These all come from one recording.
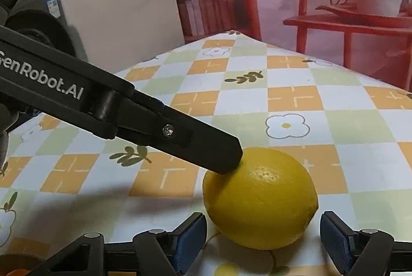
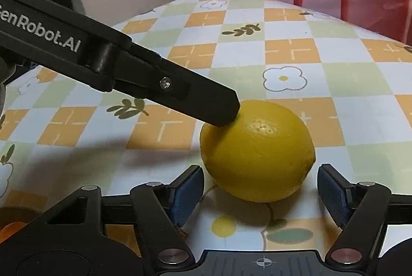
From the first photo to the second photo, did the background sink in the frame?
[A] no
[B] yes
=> [A] no
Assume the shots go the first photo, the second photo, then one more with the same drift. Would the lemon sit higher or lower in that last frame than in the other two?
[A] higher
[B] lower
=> [A] higher
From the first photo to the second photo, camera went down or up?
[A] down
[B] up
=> [A] down
